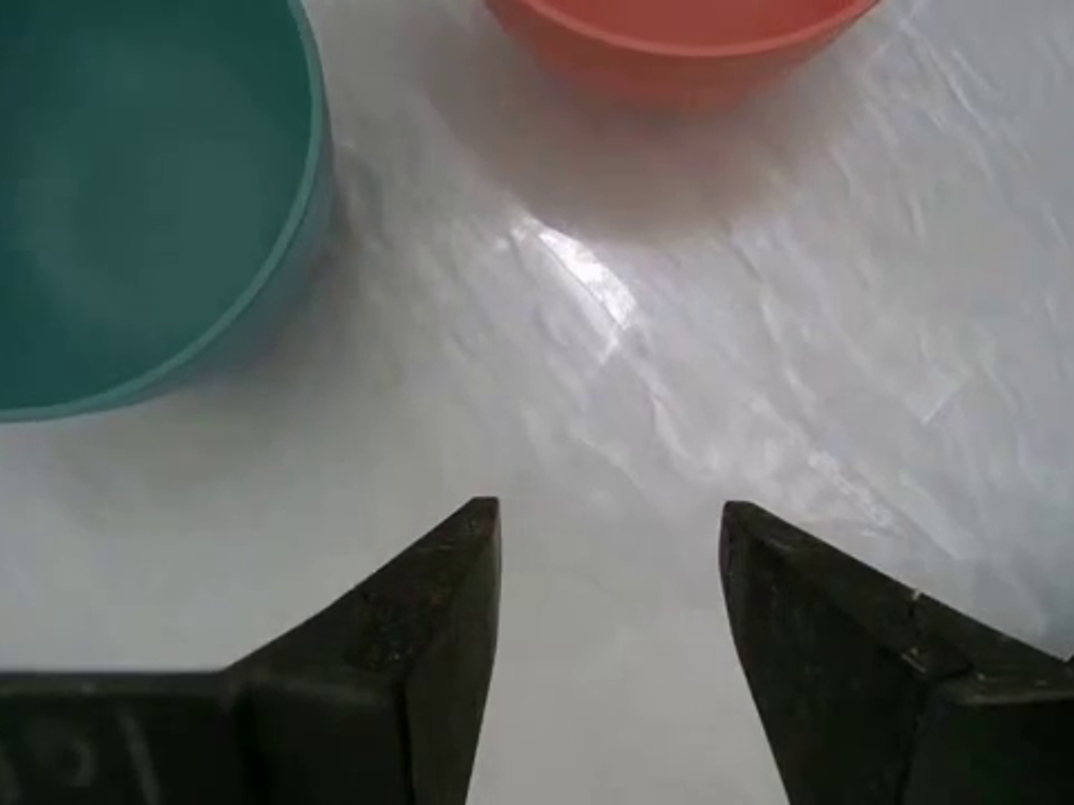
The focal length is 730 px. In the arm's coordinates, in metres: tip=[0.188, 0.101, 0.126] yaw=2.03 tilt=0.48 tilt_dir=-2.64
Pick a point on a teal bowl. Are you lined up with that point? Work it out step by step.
Teal bowl: at (45, 180)
Going straight down, the gripper lands at: (586, 512)
Gap right in the image: about -0.188 m
Gap up in the image: about 0.114 m
Image right, in the arm's axes = (cos(yaw), sin(yaw)) = (cos(2.03), sin(2.03)) = (-0.443, 0.896)
Image up, in the arm's axes = (-sin(yaw), cos(yaw)) = (-0.896, -0.443)
Move = gap right * image right + gap up * image up = -0.188 * (-0.443, 0.896) + 0.114 * (-0.896, -0.443) = (-0.019, -0.219) m
Target = tip + move = (0.188, 0.101) + (-0.019, -0.219) = (0.169, -0.118) m
Length of the move = sqrt((-0.019)^2 + (-0.219)^2) = 0.220 m
Lined up (within 0.02 m)? 0.220 >= 0.02, so no
